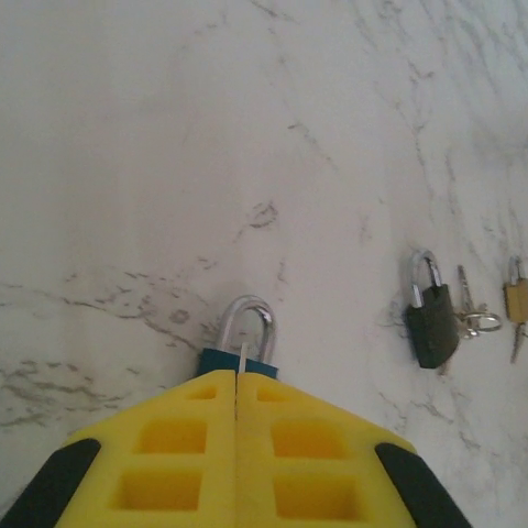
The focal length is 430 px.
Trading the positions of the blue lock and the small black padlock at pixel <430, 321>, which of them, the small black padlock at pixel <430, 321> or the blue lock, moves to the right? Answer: the blue lock
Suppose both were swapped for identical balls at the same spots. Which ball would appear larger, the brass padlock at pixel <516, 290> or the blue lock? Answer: the blue lock
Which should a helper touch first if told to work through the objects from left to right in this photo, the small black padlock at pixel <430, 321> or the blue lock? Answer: the blue lock
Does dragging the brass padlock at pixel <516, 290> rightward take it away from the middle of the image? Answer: yes
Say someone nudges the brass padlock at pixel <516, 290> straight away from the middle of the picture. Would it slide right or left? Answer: right
